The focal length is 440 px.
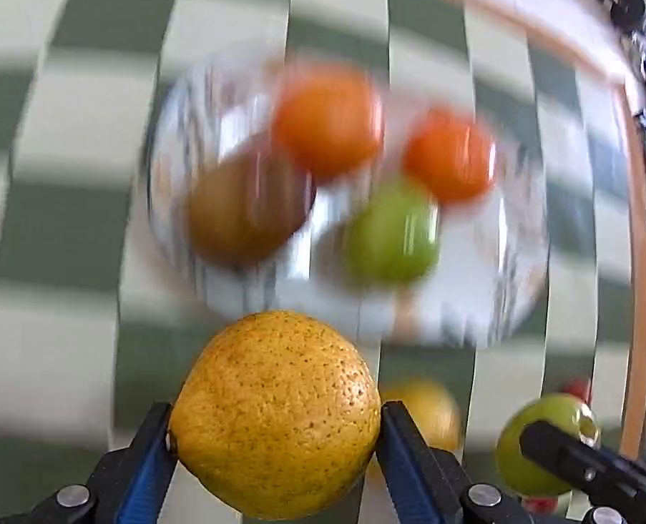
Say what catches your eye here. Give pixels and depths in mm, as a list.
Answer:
- speckled yellow citrus (275, 414): 88 mm

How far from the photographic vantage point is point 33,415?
19.9 centimetres

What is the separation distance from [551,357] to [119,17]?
0.42 metres

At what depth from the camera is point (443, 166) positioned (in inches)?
9.81

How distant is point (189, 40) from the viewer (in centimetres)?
25.8

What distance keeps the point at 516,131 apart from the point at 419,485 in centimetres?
34.8

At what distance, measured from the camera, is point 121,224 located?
231 mm

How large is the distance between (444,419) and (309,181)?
0.15 m

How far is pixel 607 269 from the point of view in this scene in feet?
1.24

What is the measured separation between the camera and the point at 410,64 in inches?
12.45

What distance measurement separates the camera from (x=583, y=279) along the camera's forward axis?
36.0 cm

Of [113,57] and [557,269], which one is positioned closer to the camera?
[113,57]

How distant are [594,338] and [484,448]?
164mm

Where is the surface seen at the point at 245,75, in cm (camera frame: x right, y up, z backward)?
(-4.4, 11.2, -24.2)

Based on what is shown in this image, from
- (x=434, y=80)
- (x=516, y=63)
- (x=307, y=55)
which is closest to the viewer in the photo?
(x=307, y=55)

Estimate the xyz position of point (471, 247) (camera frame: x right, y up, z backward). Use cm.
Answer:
(10.6, 1.1, -30.2)

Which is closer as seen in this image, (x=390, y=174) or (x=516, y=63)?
(x=390, y=174)

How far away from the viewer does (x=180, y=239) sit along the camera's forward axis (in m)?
0.22
